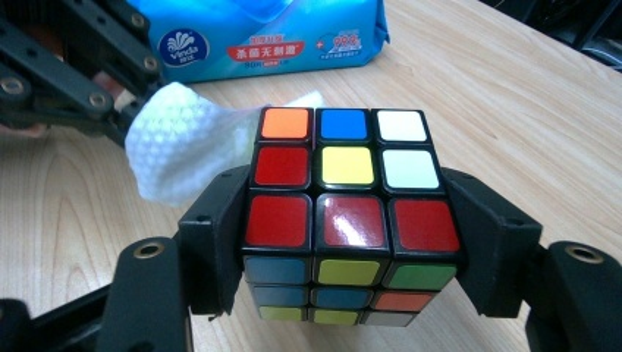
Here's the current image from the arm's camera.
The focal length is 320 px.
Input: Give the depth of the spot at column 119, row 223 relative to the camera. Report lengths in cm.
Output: 18.0
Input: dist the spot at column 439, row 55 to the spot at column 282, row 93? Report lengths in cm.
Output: 16.7
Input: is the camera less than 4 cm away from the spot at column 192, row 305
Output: Nope.
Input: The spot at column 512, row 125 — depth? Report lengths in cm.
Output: 25.2
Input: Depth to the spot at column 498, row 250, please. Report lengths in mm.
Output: 63
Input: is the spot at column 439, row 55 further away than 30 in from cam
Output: Nope.
